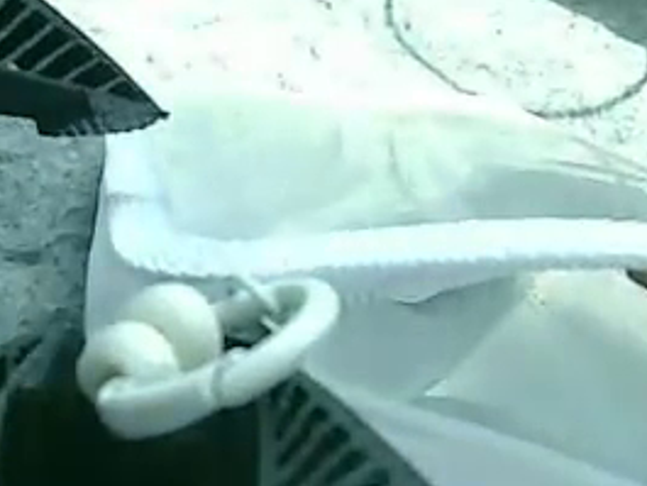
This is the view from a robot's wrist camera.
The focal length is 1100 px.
In camera coordinates, pixel [531, 421] has a depth of 0.284 m.
A straight line from pixel [6, 13] to pixel [274, 172] would be 0.171 m long.
The distance between the lens and pixel [191, 54] is 0.352 m.
Pixel [1, 445] has a depth from the camera of 0.105 m.
The camera's distance to pixel [367, 47] is greater than its distance to pixel [6, 13] by 0.218 m.
